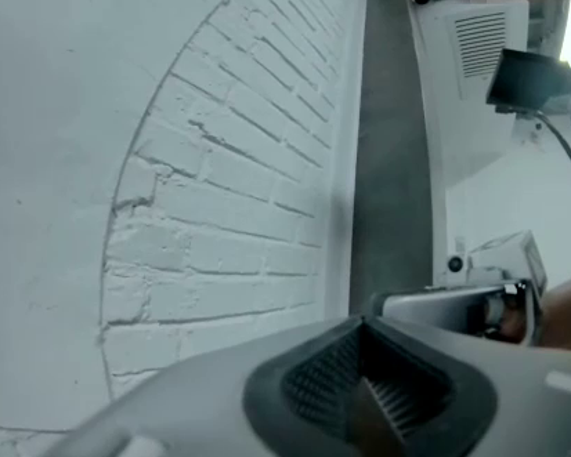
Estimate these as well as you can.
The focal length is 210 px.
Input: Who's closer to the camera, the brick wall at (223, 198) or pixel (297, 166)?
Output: The brick wall at (223, 198) is nearer.
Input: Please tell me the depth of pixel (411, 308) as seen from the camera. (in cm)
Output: 9.9 centimeters from the camera.
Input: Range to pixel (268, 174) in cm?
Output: About 23.0 centimeters from the camera.
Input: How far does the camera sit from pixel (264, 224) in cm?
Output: Roughly 23.1 centimeters.
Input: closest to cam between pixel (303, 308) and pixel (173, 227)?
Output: Closer: pixel (173, 227)
